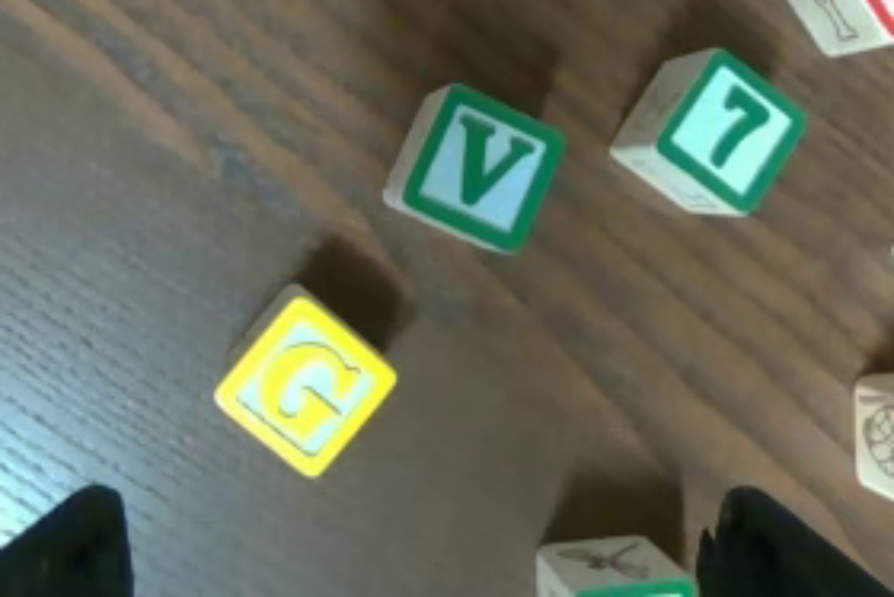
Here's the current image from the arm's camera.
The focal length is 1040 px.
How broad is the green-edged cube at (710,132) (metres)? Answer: 0.038
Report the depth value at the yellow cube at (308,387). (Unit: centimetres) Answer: 22.8
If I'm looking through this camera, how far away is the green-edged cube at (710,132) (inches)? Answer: 9.6
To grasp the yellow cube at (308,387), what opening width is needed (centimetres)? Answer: 3.2
